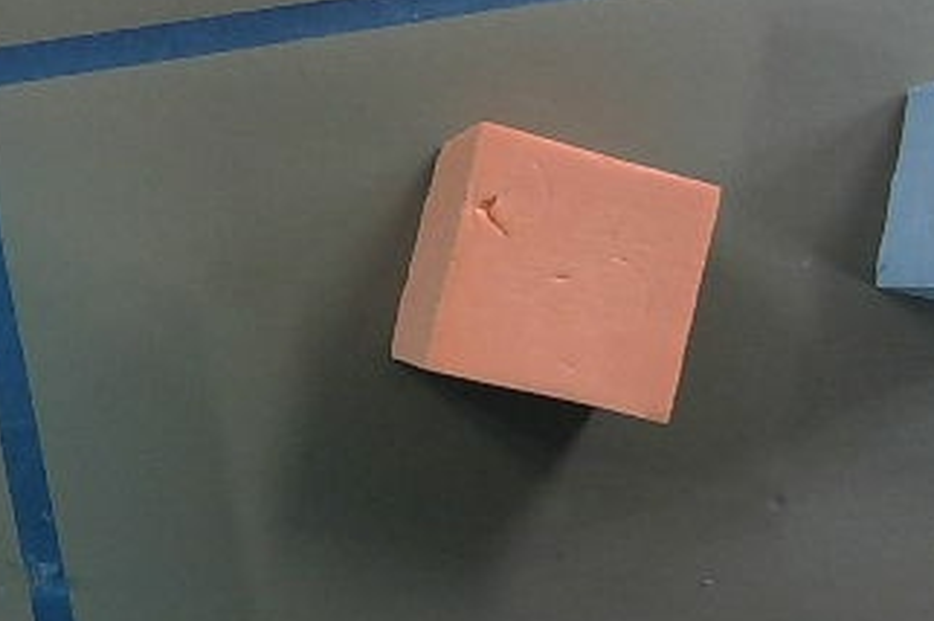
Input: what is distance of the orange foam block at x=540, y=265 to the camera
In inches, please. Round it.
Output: 13
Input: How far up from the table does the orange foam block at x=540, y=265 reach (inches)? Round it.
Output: 2
